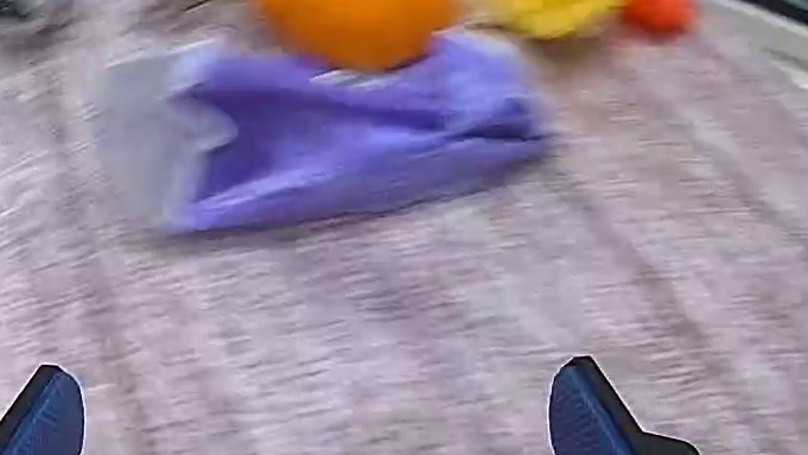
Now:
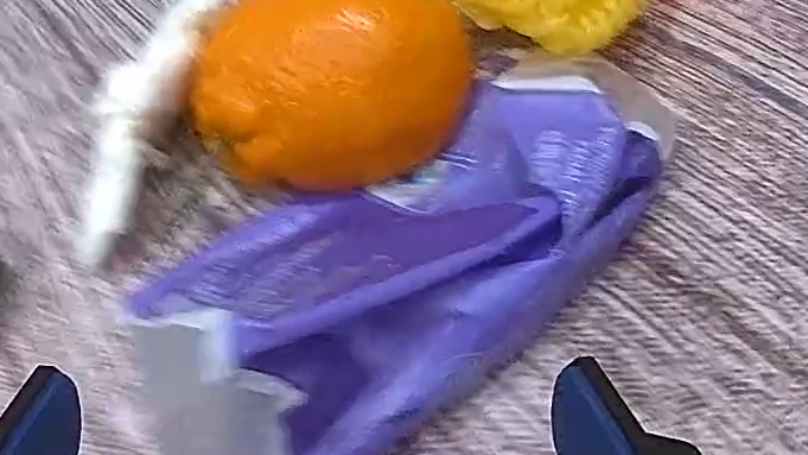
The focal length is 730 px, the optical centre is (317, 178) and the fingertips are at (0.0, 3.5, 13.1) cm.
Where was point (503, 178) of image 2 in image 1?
[423, 79]
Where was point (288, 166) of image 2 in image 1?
[292, 12]
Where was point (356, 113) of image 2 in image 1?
[352, 3]
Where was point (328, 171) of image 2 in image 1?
[316, 32]
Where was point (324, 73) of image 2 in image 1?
out of view
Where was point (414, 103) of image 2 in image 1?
[394, 18]
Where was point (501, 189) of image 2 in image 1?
[418, 84]
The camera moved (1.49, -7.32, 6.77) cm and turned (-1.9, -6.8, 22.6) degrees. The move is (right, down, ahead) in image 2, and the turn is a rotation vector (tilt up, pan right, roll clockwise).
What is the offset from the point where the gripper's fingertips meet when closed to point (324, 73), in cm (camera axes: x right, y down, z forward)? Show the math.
In image 1: out of view, so can't triangulate
Estimated depth ≈ 19.8 cm
Right of the camera = (x - centre x) · depth / focal length = (324 - 317) · 19.8 / 730 = 0.2 cm
Down from the camera = (y - centre y) · depth / focal length = (73 - 178) · 19.8 / 730 = -2.8 cm
From the fingertips = (right, down, depth) - fingertips = (0.2, -2.8, 19.8) - (0.0, 3.5, 13.1) = (0.2, -6.3, 6.7) cm
Between the fingers? no
